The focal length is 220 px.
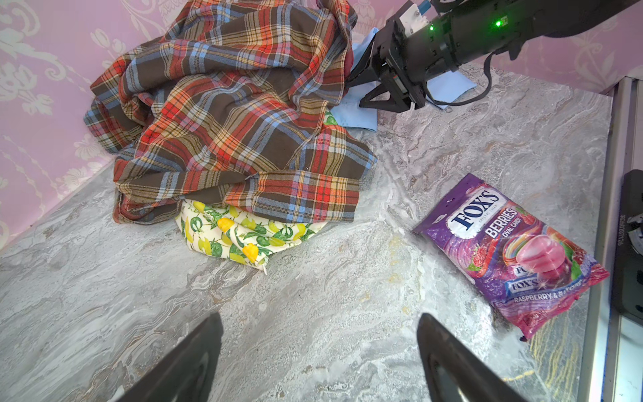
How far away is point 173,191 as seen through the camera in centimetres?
29.8

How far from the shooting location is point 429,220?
299 mm

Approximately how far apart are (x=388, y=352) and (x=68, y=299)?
1.384 feet

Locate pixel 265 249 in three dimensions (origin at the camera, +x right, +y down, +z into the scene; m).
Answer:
(-0.063, 0.057, 0.263)

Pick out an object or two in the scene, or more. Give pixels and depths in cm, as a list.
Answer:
- yellow lemon-print cloth [236, 233]: 27.3 cm

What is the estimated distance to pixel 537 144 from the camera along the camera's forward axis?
35.0 cm

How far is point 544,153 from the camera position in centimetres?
34.1

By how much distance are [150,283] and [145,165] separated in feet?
0.491

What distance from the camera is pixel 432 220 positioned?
0.962ft

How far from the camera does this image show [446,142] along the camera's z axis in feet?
1.213

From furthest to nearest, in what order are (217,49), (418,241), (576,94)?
(576,94), (217,49), (418,241)

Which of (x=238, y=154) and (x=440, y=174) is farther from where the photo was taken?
(x=440, y=174)

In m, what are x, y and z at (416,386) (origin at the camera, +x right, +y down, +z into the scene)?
(0.099, 0.180, 0.229)

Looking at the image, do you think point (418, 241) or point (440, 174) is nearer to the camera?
point (418, 241)

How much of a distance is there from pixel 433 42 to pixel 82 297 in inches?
21.17

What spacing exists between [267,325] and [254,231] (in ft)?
0.347

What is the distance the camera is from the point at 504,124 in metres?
0.375

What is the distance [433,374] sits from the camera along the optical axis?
3.27 inches
